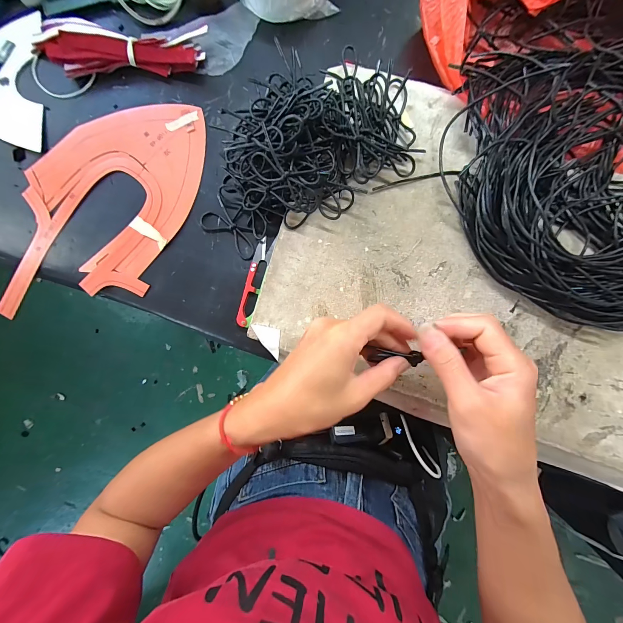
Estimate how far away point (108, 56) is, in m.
0.304
